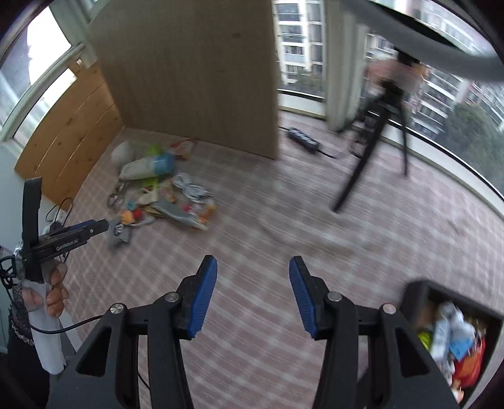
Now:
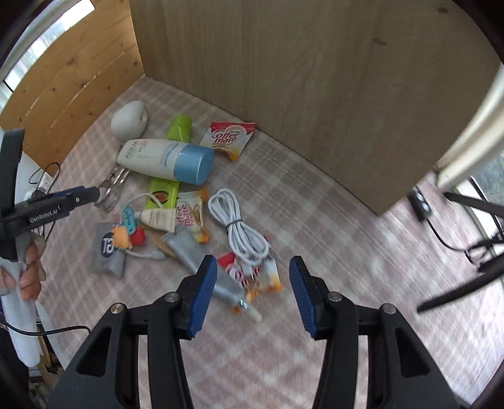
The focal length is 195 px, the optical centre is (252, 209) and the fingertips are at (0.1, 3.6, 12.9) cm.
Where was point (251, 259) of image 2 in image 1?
[199, 199]
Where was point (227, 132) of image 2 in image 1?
[181, 146]
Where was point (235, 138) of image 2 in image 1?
[186, 147]
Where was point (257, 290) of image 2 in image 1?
[203, 215]
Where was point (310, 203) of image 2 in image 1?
[230, 166]
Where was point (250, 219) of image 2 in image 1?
[198, 184]
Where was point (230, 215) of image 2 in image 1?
[185, 182]
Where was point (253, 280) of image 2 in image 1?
[200, 211]
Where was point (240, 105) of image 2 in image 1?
[185, 129]
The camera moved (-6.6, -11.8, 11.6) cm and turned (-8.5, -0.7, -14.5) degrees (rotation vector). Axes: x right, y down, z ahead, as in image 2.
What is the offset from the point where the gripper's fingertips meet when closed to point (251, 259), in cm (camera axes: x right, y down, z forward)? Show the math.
Same point in image 1: (199, 199)
Lens distortion: small
Corrected for the turn = (199, 199) rotated by (8.5, 0.7, 14.5) degrees = (208, 157)
Shift in y = 157 − 259 = -102 px
Pixels from centre = 157 − 209 = -52 px
Depth = (focal length × move down − pixels from centre × move ahead) / shift = (195 × (-11.8) − (-52) × 11.6) / (-102) = (-2301 − (-603.2)) / (-102) = -1697.8 / (-102) = 16.6 cm
Right of the camera = (x − centre x) × depth / focal length = (251 − 252) × 16.6 / 195 = -0.1 cm
Down from the camera = (y − centre y) × depth / focal length = (259 − 209) × 16.6 / 195 = 4.3 cm
Offset = (right, down, depth) − fingertips = (-0.1, 4.3, 16.6) − (0.1, 3.6, 12.9) = (-0.2, 0.7, 3.7) cm
Would the fingertips close on that exact spot? no
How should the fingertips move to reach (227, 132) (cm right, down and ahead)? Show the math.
Same point in image 1: (181, 146)
Lens distortion: too large to triangulate
Depth ≈ 21.7 cm
Right of the camera ≈ -3.0 cm
Down from the camera ≈ -9.2 cm
Offset = (right, down, depth) − fingertips = (-3.0, -9.2, 21.7) − (0.1, 3.6, 12.9) = (-3.1, -12.8, 8.8) cm
Would the fingertips close on that exact spot? no
